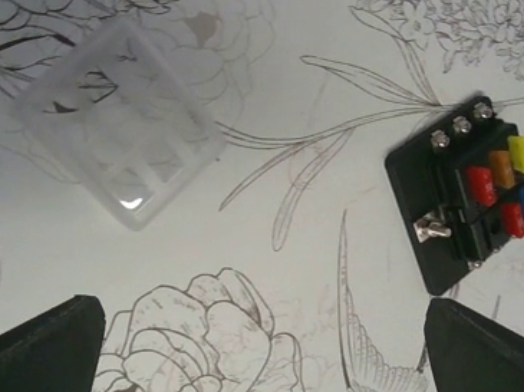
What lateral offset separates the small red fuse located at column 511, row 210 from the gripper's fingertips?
5.1 inches to the right.
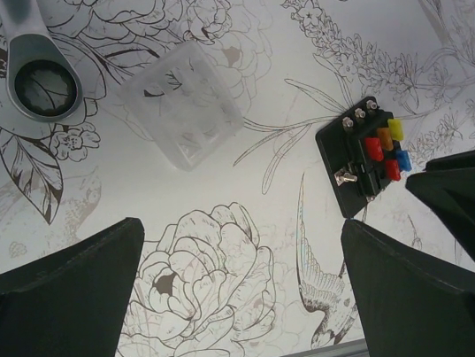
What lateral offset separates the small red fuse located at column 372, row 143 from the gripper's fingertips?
4.3 inches to the right.
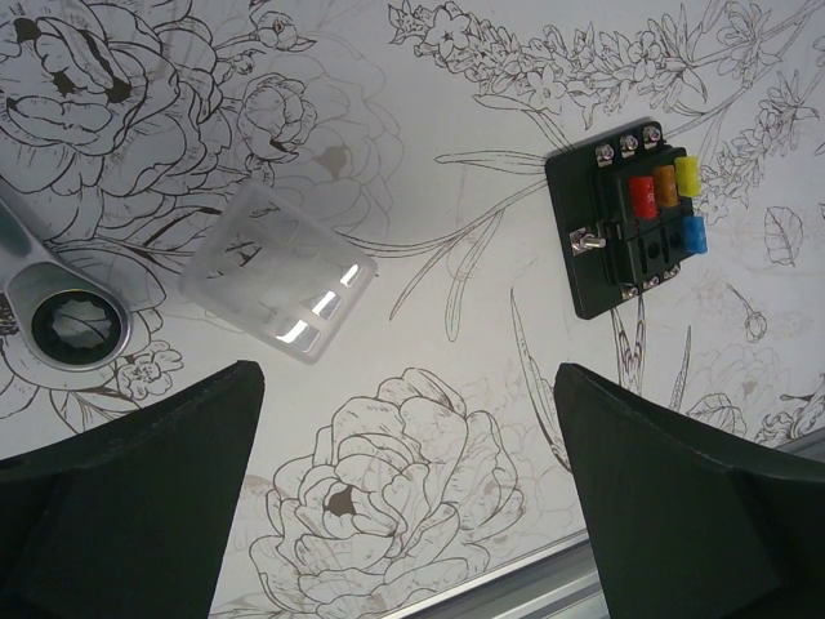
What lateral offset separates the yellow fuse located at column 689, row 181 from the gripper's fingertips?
5.5 inches to the right.
